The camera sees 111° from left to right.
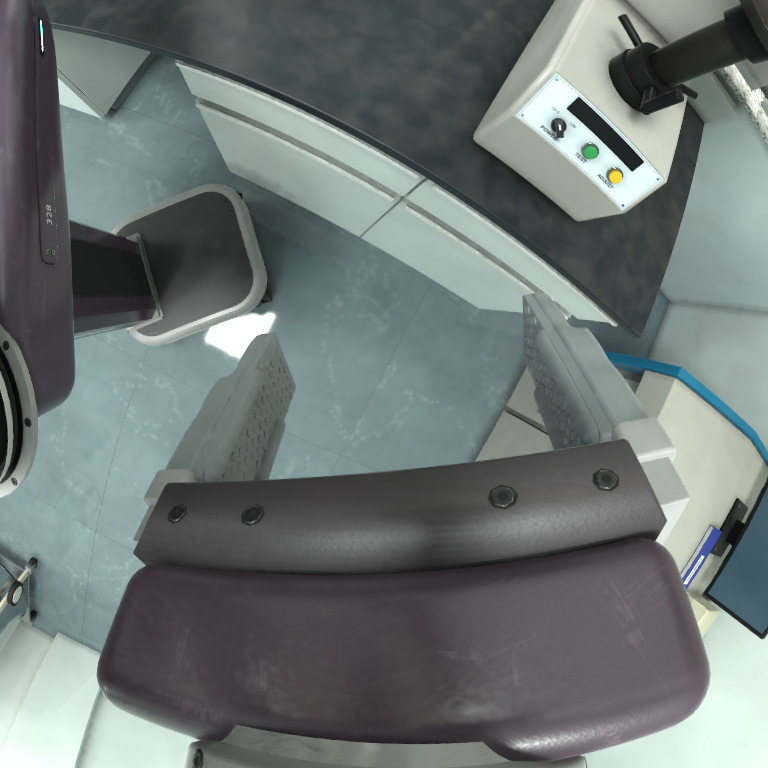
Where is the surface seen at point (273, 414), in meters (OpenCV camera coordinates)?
(-0.040, 0.011, 0.141)

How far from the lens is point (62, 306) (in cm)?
20.3

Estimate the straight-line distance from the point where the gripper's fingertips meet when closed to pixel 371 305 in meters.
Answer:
1.241

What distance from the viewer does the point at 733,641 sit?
755mm

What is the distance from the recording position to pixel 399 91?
1.588ft

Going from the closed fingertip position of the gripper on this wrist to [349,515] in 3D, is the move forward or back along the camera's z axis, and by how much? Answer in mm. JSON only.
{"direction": "back", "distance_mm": 90}

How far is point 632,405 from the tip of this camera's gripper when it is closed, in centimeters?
9.1

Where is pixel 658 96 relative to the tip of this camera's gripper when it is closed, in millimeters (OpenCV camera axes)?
(300, -305, 132)

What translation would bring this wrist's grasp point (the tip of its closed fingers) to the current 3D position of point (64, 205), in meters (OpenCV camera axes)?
(-0.232, -0.110, 0.043)

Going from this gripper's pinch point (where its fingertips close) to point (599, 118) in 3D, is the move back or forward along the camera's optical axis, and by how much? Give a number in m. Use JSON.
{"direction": "forward", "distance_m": 0.207}

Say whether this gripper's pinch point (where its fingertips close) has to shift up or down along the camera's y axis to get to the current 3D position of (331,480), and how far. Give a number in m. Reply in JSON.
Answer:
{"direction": "down", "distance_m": 0.033}

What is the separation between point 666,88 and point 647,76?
0.110 feet

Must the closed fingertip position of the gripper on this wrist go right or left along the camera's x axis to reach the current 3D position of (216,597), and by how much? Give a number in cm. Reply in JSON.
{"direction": "left", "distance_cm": 3.3}

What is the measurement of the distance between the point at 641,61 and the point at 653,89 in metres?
0.038

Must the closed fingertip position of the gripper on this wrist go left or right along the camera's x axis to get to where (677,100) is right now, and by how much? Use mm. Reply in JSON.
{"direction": "right", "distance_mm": 309}

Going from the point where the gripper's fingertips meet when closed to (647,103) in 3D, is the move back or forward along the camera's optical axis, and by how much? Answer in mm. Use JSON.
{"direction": "forward", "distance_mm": 149}

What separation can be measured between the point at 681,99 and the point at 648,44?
122mm

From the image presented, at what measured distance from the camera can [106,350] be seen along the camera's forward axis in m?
1.182

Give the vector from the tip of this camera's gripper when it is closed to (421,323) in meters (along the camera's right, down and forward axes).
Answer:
(0.129, -0.203, 1.266)

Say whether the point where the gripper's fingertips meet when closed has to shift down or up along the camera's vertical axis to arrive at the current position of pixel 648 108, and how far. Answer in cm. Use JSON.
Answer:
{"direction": "up", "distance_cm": 30.0}
